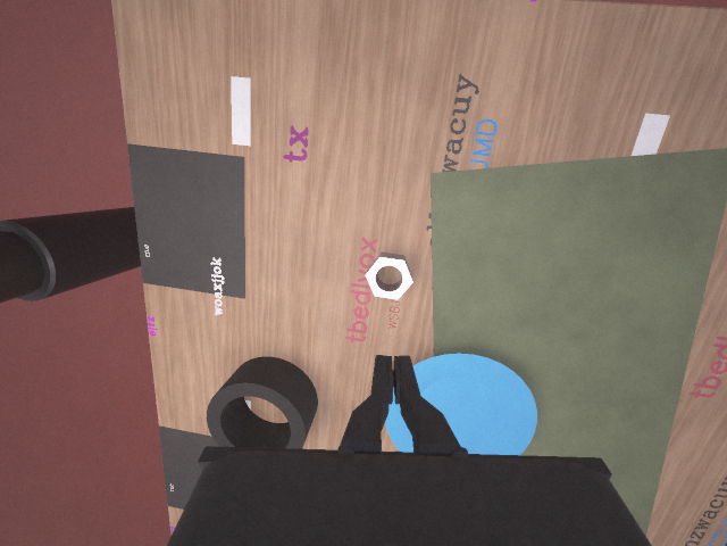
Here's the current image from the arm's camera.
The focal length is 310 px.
1. Tell me the distance between the camera and the nut at (383, 287).
approx. 30 cm
2. Can you measure the nut at (383, 287) to the plate at (473, 404)?
approx. 16 cm
3. Camera-to-point (578, 263) range?
approx. 28 cm
4. What's the as-the-crow-flies distance from point (253, 363) to point (7, 371)?
approx. 221 cm
5. Depth estimate for the plate at (473, 404), please.
approx. 33 cm
6. I need the depth offset of point (253, 363) relative to point (383, 30), please.
approx. 9 cm
